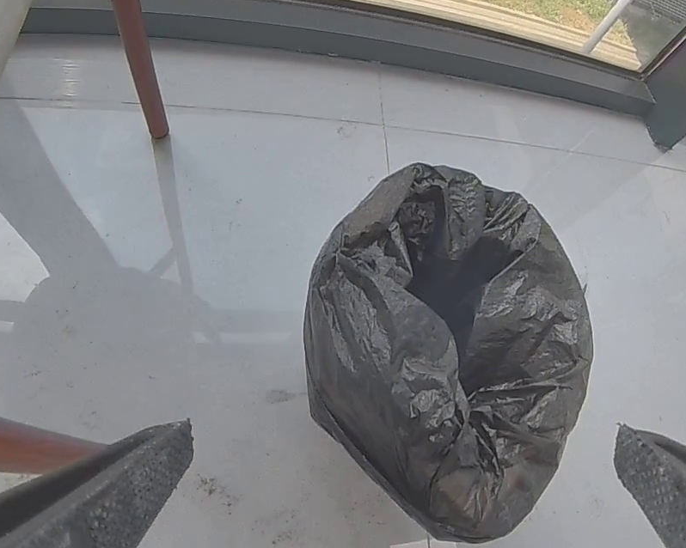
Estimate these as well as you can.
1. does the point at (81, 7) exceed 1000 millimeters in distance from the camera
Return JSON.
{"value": false}
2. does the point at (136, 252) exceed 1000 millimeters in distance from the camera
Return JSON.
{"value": false}
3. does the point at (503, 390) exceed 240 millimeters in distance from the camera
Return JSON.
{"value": true}
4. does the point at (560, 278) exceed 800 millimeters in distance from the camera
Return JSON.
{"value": false}
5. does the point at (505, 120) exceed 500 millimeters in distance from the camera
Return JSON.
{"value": true}
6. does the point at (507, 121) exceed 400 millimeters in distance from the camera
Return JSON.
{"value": true}
